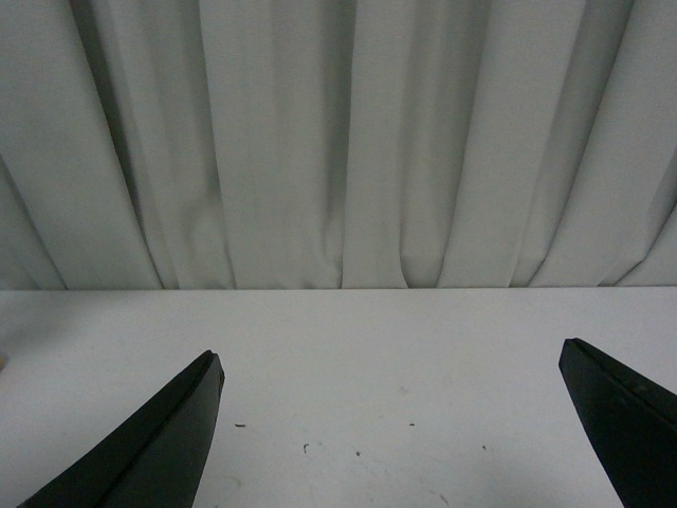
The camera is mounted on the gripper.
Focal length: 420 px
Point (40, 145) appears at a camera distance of 44.8 cm.
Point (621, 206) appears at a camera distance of 47.5 cm.
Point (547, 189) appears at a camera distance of 48.0 cm.
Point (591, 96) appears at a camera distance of 42.5 cm.
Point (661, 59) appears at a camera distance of 38.3 cm.
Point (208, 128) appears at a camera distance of 45.2 cm.
